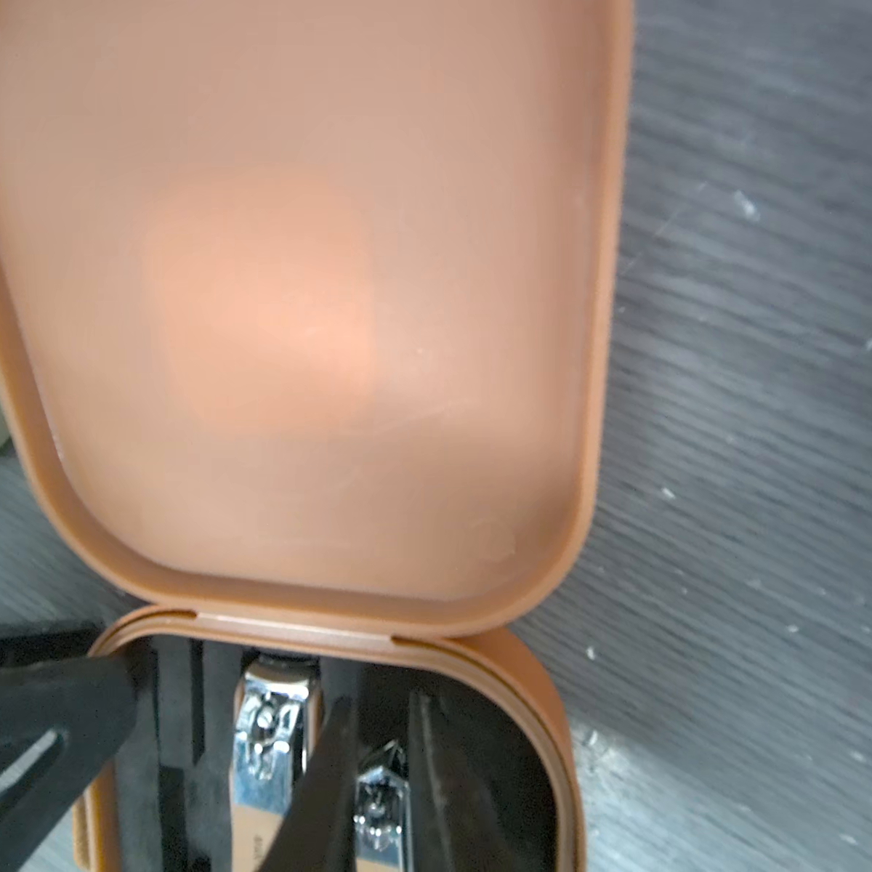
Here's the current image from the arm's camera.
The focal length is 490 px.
[INFO] sideways move to the small clipper @ x=378, y=808: Left by 0.5 cm
[INFO] TCP correction for the larger clipper @ x=269, y=732: Left by 2.7 cm, then down by 0.2 cm
[INFO] wrist cam up-down from the gripper axis to the small clipper @ x=378, y=808: Down by 1.2 cm
